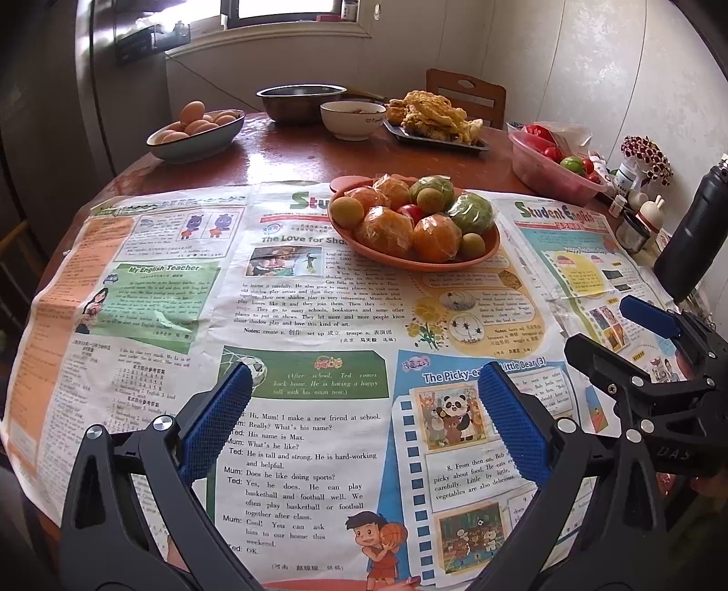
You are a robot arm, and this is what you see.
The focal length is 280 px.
Input: The metal bowl at pixel <300, 102> — depth?
[1] 0.421 meters
[2] 0.286 meters
Output: 1
Input: Report the depth value at the orange plate at pixel <491, 247>.
[1] 0.226 meters
[2] 0.430 meters
[3] 0.062 meters
[4] 0.119 meters
Output: 1
Input: Find the distance between pixel <269, 108> and the camera.
[1] 0.442 meters
[2] 0.735 meters
Output: 1
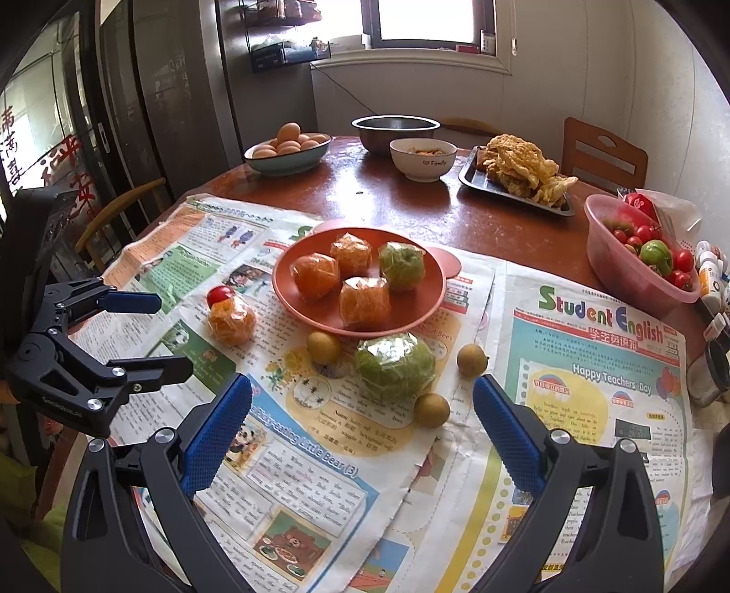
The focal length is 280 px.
Input: The red tomato at pixel <219, 294> — depth?
[1] 0.239 meters
[2] 0.522 meters
Output: 1
Input: Report the depth value at the orange plate at pixel <291, 301>.
[1] 0.235 meters
[2] 0.658 meters
[3] 0.393 meters
[4] 0.140 meters
Output: 1
Input: Find the distance between the bigger wrapped green fruit at pixel <395, 365> and the camera.
[1] 0.349 meters
[2] 0.164 meters
Output: 2
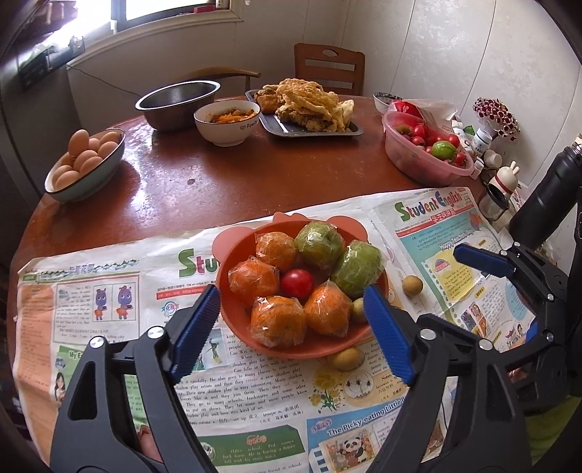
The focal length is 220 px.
Input: The steel bowl at pixel <174, 116> — depth?
[1] 0.336 meters
[2] 0.552 meters
[3] 0.907 meters
Output: 1
Input: Report the depth value at the green fruit at pixel <443, 150>.
[1] 0.305 meters
[2] 0.173 meters
Output: 1
Input: Find the distance between the white food bowl at pixel <226, 132> and the camera.
[1] 0.313 meters
[2] 1.260 meters
[3] 0.497 meters
[4] 0.792 meters
Output: 1
